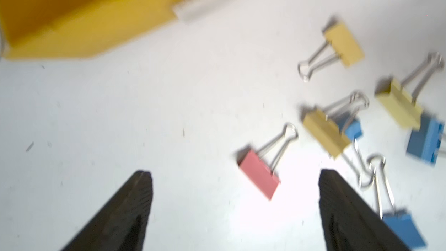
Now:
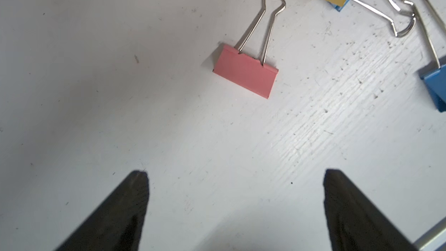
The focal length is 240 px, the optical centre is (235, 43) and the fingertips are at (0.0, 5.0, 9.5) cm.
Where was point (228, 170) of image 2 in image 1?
[220, 244]
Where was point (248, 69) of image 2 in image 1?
[261, 173]
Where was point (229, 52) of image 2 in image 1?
[251, 155]
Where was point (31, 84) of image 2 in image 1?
[93, 119]
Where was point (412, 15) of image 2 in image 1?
[372, 176]
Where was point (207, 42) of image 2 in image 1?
[237, 141]
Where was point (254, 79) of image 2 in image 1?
[263, 182]
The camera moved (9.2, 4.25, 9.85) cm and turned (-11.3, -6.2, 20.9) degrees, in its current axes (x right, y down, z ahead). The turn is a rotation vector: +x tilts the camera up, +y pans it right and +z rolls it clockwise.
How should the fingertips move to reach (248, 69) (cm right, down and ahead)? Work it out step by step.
In image 1: (261, 173)
Lens distortion: small
Corrected for the turn = (261, 173) rotated by (11.3, 6.2, -20.9) degrees = (319, 100)
Disparity in x = 319 - 248 = 71 px
Pixels from centre = 319 - 235 = 84 px
Depth = (focal length × move right - pixels from centre × move ahead) / disparity = (240 × 9.2 - 84 × 9.85) / 71 = (2208 - 827.4) / 71 = 1380.6 / 71 = 19.4 cm
Right of the camera = (x - centre x) × depth / focal length = (248 - 235) × 19.4 / 240 = 1.1 cm
Down from the camera = (y - centre y) × depth / focal length = (69 - 43) × 19.4 / 240 = 2.1 cm
Offset = (right, down, depth) - fingertips = (1.1, 2.1, 19.4) - (0.0, 5.0, 9.5) = (1.1, -2.9, 9.9) cm
Would closing now pinch that exact spot? no
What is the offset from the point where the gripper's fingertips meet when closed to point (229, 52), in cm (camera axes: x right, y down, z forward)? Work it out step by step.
In image 1: (251, 155)
Lens distortion: small
Corrected for the turn = (251, 155) rotated by (11.3, 6.2, -20.9) degrees = (304, 87)
Disparity in x = 304 - 229 = 75 px
Pixels from centre = 304 - 235 = 69 px
Depth = (focal length × move right - pixels from centre × move ahead) / disparity = (240 × 9.2 - 69 × 9.85) / 75 = (2208 - 679.65) / 75 = 1528.35 / 75 = 20.4 cm
Right of the camera = (x - centre x) × depth / focal length = (229 - 235) × 20.4 / 240 = -0.5 cm
Down from the camera = (y - centre y) × depth / focal length = (52 - 43) × 20.4 / 240 = 0.8 cm
Offset = (right, down, depth) - fingertips = (-0.5, 0.8, 20.4) - (0.0, 5.0, 9.5) = (-0.5, -4.2, 10.9) cm
Would closing now pinch that exact spot? no
